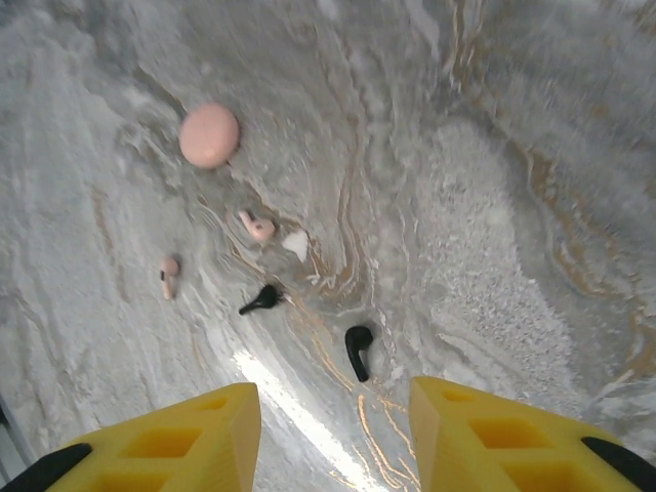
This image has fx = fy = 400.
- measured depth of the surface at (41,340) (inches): 14.6
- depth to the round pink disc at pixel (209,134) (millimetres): 295
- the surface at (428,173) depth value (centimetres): 24.3
